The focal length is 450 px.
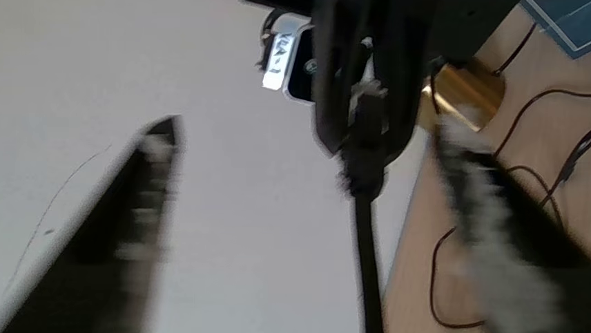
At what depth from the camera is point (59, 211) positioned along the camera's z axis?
0.411 metres

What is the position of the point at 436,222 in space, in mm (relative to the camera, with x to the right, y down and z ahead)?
(178, 70, 587)

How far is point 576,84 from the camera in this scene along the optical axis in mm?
519

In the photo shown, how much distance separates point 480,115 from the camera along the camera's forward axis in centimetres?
59.4

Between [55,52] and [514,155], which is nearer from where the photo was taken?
[55,52]

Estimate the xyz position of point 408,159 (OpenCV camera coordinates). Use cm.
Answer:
(16.3, -1.2, 66.3)

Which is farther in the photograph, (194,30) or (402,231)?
(402,231)

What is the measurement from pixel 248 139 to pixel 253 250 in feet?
0.423

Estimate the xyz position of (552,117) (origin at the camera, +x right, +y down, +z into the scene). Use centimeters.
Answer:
(29.2, -5.7, 52.5)

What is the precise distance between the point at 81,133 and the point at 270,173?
0.214m

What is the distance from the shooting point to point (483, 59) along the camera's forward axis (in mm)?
667

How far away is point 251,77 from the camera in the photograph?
548 millimetres

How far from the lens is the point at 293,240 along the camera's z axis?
536mm

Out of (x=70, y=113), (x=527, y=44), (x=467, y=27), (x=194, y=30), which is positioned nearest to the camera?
(x=467, y=27)

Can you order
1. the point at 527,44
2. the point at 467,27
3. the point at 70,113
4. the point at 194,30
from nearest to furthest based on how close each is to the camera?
the point at 467,27, the point at 70,113, the point at 194,30, the point at 527,44

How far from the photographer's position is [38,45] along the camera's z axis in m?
0.427

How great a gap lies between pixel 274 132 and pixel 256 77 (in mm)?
72

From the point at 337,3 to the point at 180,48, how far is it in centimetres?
38.6

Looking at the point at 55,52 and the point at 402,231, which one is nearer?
the point at 55,52

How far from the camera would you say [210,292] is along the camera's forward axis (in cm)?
47.3

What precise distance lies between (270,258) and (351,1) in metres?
0.396

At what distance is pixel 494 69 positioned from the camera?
2.097 feet

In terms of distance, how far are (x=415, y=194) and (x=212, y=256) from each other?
0.309 meters
